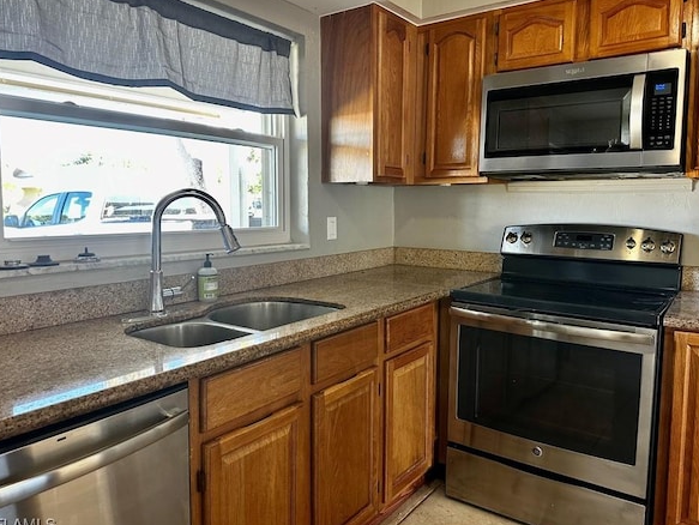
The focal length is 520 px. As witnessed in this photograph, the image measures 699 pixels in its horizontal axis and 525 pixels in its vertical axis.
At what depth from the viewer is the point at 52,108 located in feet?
5.19

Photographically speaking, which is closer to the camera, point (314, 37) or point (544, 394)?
point (544, 394)

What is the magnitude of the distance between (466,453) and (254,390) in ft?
3.94

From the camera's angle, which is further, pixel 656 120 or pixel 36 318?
pixel 656 120

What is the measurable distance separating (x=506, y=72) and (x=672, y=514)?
1.82 m

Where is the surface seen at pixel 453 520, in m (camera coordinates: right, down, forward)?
(0.42, 1.05, 2.13)

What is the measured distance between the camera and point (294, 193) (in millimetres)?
2436

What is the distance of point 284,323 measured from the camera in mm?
2029

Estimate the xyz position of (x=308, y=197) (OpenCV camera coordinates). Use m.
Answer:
(-0.19, -0.31, 2.43)

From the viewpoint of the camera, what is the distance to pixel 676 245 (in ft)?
7.10

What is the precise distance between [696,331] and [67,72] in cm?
213

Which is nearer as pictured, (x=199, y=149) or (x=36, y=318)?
(x=36, y=318)

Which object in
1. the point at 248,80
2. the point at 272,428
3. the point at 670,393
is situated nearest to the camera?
the point at 272,428

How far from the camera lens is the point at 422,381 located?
2.17 metres

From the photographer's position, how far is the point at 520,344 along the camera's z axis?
2035mm

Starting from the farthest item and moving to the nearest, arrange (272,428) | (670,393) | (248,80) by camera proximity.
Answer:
(248,80), (670,393), (272,428)

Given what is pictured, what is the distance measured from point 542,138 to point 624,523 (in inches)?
58.4

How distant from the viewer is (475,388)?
2.16 metres

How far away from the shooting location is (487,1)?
7.74 feet

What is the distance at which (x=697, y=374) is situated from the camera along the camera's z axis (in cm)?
172

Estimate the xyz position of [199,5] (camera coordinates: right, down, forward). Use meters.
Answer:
(-0.56, -0.96, 1.94)

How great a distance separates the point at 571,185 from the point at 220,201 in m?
1.62

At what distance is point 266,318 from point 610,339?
1.25 meters
